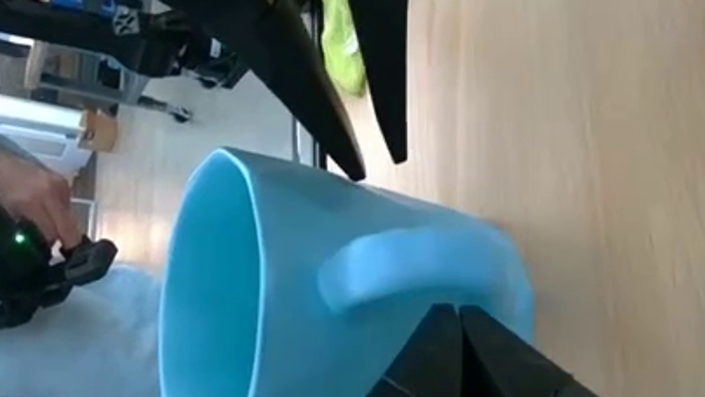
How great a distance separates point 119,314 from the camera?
0.662 meters

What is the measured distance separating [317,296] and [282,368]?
16 millimetres

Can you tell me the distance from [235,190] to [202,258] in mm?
30

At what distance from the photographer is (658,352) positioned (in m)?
0.136

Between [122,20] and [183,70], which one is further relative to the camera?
[183,70]

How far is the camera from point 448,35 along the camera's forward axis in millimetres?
233

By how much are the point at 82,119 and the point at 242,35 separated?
4318 mm

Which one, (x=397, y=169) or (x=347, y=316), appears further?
(x=397, y=169)

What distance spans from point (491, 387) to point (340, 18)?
57.4 cm

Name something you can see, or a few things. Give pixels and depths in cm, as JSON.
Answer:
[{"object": "blue mug", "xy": [321, 328], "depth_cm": 12.0}]

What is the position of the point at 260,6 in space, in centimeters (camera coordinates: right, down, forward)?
(-2.0, -4.3, 13.2)

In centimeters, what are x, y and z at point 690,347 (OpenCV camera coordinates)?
(8.3, 3.6, 12.9)

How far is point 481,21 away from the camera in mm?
217

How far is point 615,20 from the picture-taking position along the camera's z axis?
0.538 ft

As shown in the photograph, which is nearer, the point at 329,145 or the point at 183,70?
the point at 329,145

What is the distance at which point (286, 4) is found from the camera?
0.444 feet

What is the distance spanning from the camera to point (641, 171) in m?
0.149

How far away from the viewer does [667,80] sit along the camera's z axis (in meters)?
0.146
